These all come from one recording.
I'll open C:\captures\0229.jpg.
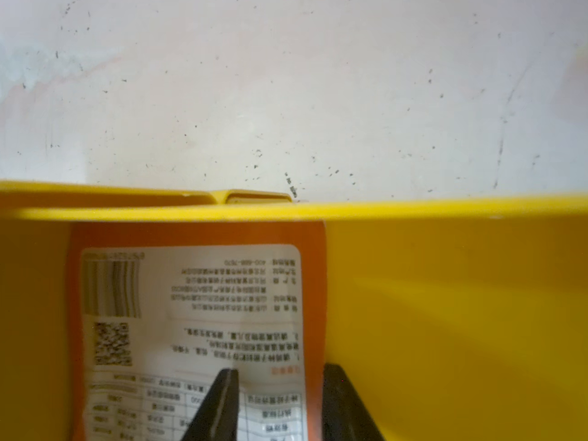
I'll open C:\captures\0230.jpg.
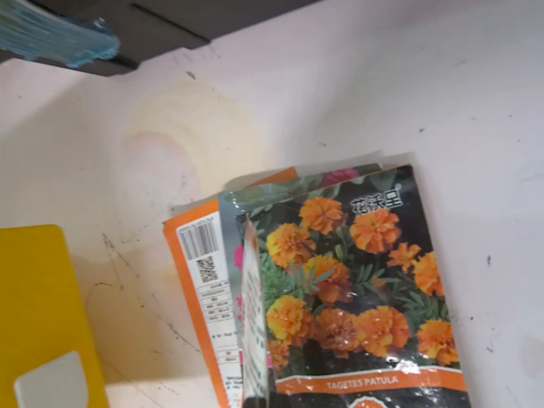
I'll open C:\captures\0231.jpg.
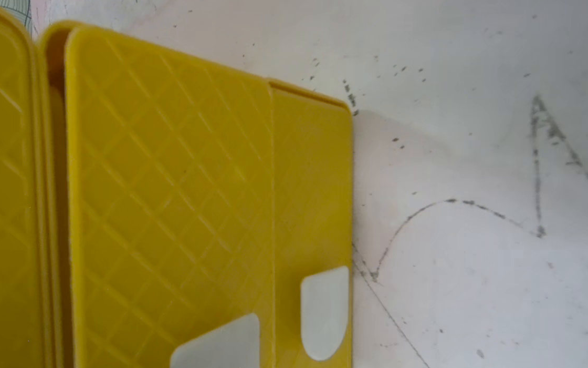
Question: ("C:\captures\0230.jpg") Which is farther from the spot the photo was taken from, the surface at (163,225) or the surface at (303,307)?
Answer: the surface at (163,225)

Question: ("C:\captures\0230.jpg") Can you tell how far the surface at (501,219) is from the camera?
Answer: 7.2 inches

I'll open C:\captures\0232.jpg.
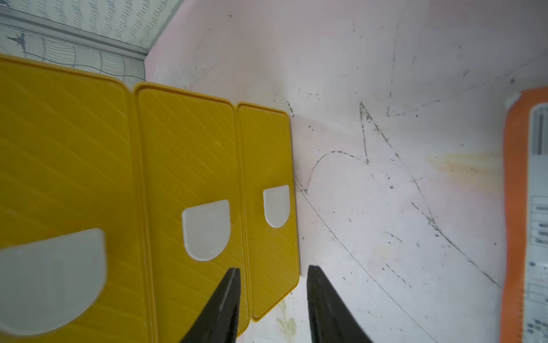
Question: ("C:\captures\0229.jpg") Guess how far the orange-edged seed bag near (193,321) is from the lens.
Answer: 3.8 inches

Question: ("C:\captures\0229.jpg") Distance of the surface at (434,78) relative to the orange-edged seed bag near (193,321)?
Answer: 5.9 inches

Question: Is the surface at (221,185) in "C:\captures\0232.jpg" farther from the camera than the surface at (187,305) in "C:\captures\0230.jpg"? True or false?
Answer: false

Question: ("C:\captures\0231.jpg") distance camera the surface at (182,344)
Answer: 3.8 inches

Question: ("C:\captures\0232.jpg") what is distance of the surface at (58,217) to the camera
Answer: 3.5 inches

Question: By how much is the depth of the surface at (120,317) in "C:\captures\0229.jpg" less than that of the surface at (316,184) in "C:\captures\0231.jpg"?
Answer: 2.7 inches

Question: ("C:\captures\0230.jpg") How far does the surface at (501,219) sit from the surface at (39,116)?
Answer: 15.2 inches

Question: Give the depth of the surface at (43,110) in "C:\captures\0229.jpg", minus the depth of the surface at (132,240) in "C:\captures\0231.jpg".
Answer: 7.2 inches

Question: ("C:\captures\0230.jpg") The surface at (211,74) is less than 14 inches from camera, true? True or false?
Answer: true

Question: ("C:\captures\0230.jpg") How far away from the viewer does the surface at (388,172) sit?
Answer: 7.6 inches

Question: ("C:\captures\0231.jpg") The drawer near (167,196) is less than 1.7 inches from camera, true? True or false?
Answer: false

